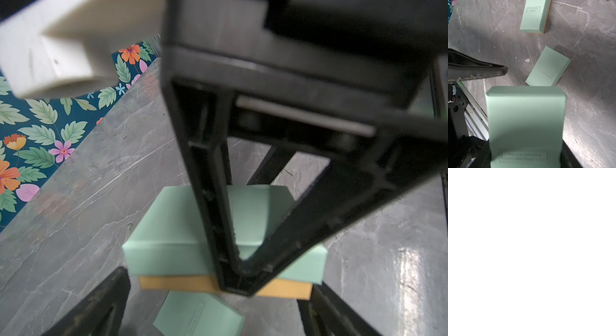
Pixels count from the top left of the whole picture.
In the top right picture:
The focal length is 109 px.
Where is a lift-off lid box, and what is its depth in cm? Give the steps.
Position in the image: (526, 117)
Endpoints: (488, 131), (562, 131)
Apparent size = 562 - 488 = 74 px
Actual size ~ 5.0 cm
Depth = focal length * actual size / apparent size = 109 * 5.0 / 74 = 7.4 cm
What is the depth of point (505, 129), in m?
0.074
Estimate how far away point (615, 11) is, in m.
0.177
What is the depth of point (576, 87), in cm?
19.9
